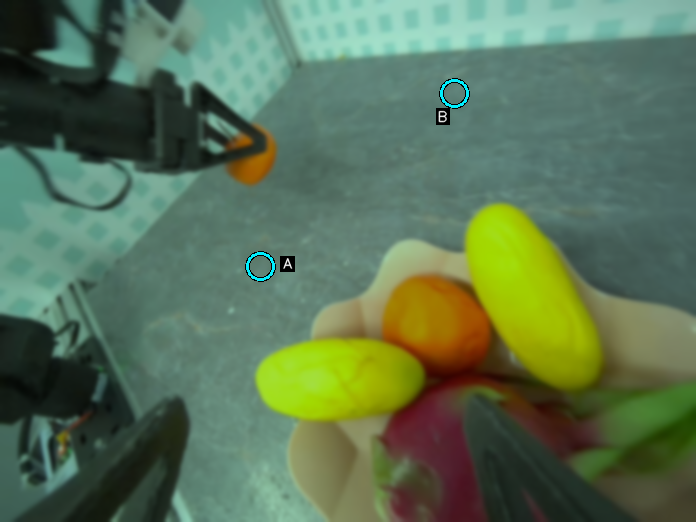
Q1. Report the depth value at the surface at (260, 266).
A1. 0.411 m

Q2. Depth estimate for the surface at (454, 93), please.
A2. 0.463 m

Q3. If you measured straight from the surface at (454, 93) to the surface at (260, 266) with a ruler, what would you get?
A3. 0.390 m

